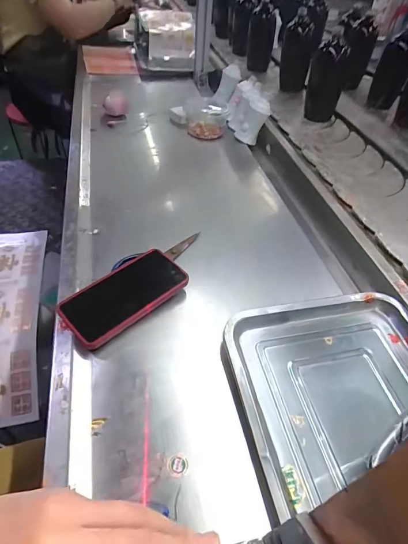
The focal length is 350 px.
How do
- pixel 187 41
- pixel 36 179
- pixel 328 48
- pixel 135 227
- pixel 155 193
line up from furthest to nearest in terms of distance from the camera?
pixel 187 41, pixel 36 179, pixel 135 227, pixel 155 193, pixel 328 48

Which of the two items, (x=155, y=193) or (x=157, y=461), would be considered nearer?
(x=157, y=461)

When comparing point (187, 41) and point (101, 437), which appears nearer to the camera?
point (101, 437)

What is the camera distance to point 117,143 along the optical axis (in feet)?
2.974

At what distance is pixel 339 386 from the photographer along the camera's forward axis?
426 millimetres

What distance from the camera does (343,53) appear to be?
872 millimetres

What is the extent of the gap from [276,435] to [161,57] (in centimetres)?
150.2

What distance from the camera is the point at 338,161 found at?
2.607 ft

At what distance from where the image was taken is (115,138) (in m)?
0.901

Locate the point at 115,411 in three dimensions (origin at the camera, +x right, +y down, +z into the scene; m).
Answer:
(-0.096, 0.151, 0.382)

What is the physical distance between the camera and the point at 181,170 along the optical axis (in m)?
1.012

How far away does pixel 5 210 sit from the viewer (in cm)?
118.3

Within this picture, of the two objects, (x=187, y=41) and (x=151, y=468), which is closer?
(x=151, y=468)

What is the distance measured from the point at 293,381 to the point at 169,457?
169 millimetres

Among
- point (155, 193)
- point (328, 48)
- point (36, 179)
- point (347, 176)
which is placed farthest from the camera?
point (36, 179)

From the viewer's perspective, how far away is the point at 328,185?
72.1 cm

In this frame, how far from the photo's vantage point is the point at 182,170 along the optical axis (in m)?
1.007

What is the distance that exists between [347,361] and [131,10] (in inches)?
70.35

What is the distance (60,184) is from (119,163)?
49.1 centimetres

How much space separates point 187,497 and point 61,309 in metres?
0.266

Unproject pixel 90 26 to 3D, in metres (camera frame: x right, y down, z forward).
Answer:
(-0.474, -1.028, 1.477)

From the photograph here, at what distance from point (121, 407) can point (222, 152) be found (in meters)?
0.743

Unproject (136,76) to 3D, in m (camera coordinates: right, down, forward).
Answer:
(-0.246, -0.708, 1.281)
